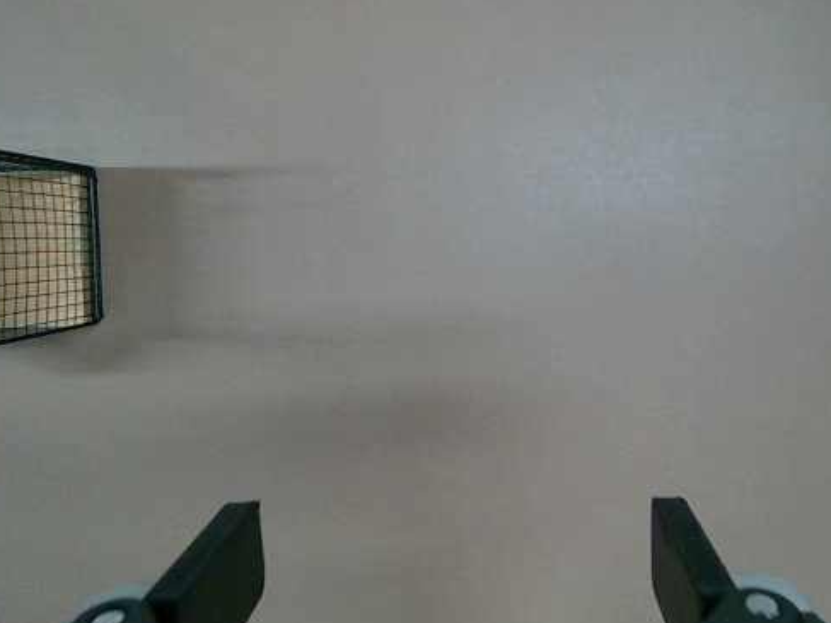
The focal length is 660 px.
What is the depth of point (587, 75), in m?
0.640
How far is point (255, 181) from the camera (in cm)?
65.4
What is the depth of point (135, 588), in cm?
68.4
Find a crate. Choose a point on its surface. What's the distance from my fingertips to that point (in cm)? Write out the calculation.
Where the fingertips would meet: at (457, 509), depth ≈ 16.4 cm
Crate: at (24, 210), depth ≈ 56.5 cm
Forward = object depth - fingertip depth = 56.5 - 16.4 = 40.1 cm
Right of the fingertips ≈ -40.1 cm
Down from the fingertips ≈ -11.0 cm
Total distance = √(forward² + right² + down²) = √(40.1² + (-40.1)² + (-11.0)²) = 57.8 cm
